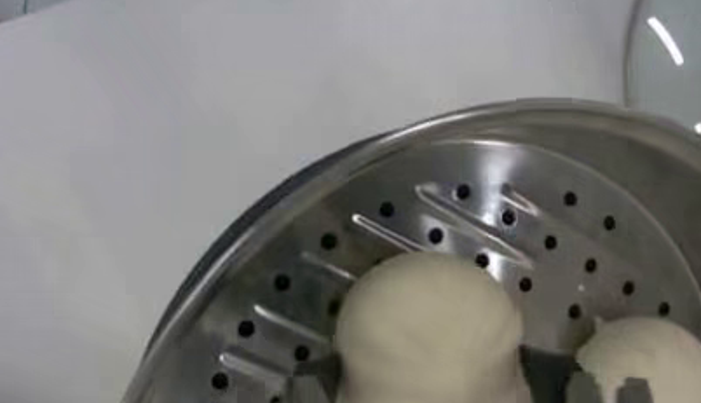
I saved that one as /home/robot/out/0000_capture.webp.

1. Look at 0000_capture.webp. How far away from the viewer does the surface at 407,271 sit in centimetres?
Approx. 23.5 centimetres.
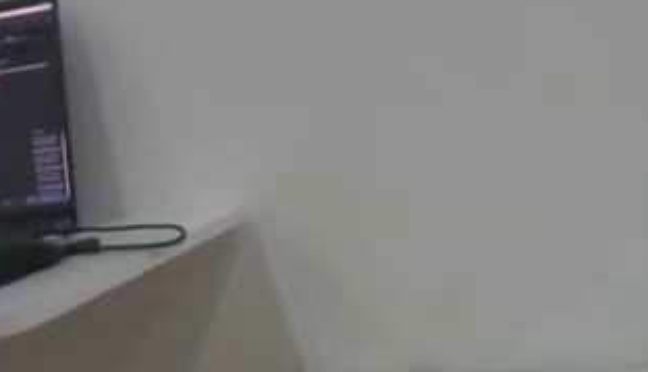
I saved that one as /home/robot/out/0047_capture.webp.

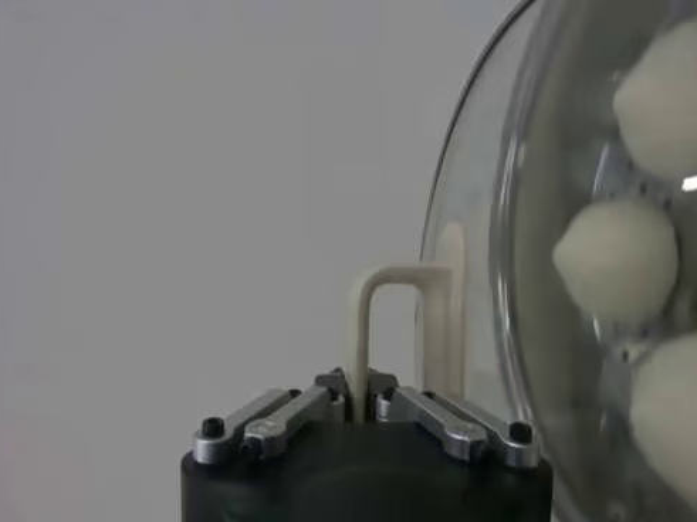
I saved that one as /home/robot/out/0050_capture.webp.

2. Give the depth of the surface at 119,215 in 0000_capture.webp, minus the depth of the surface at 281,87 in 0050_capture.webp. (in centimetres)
-13.5 centimetres.
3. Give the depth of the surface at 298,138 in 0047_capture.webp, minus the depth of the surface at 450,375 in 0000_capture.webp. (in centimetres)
51.4 centimetres.
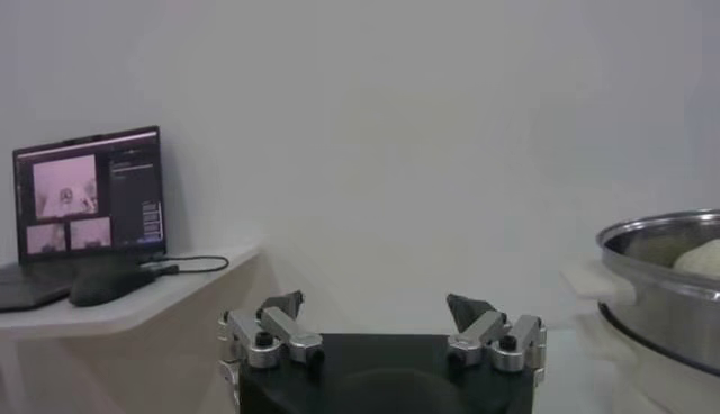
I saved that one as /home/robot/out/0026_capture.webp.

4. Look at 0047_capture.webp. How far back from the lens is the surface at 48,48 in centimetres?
Approx. 76.2 centimetres.
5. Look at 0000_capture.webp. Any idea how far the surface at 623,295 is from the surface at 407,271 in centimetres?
Approx. 11.5 centimetres.
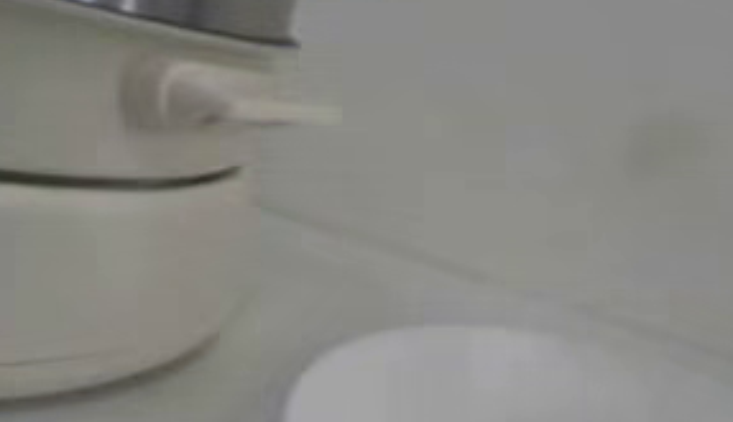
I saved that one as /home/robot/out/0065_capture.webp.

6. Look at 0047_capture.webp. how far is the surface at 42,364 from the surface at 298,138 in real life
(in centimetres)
Approx. 42.9 centimetres.
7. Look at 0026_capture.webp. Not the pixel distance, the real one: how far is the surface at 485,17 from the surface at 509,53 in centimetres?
Approx. 7.4 centimetres.
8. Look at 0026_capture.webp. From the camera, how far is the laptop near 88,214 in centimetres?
Approx. 71.4 centimetres.
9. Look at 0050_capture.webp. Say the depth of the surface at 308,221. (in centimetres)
Approx. 50.4 centimetres.
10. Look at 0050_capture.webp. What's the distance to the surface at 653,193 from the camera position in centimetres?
Approx. 25.6 centimetres.
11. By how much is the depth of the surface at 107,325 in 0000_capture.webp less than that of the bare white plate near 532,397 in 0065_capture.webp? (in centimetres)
6.0 centimetres.
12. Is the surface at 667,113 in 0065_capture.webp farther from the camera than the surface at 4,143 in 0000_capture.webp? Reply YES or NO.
YES.
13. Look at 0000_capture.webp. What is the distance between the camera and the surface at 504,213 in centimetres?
Approx. 25.6 centimetres.
